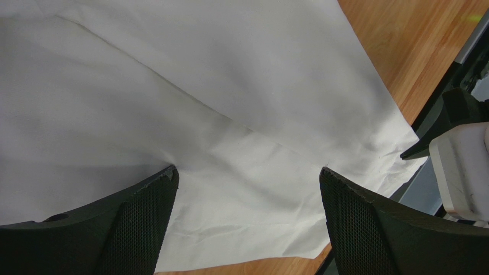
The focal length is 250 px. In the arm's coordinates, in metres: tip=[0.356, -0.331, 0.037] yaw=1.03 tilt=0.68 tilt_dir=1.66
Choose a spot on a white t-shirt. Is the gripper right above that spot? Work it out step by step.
White t-shirt: at (230, 86)
Where the gripper would land: (225, 151)
Offset right in the picture ≈ 0.005 m
Offset up in the picture ≈ 0.045 m
Picture right, in the arm's axes = (cos(yaw), sin(yaw)) = (cos(1.03), sin(1.03)) = (0.515, 0.857)
Picture up, in the arm's axes = (-sin(yaw), cos(yaw)) = (-0.857, 0.515)
Move = offset right * picture right + offset up * picture up = 0.005 * (0.515, 0.857) + 0.045 * (-0.857, 0.515) = (-0.036, 0.027) m
Target = tip + move = (0.356, -0.331) + (-0.036, 0.027) = (0.320, -0.304) m
Distance to move = sqrt((-0.036)^2 + 0.027^2) = 0.045 m
Lined up (within 0.02 m)? 0.045 >= 0.02, so no
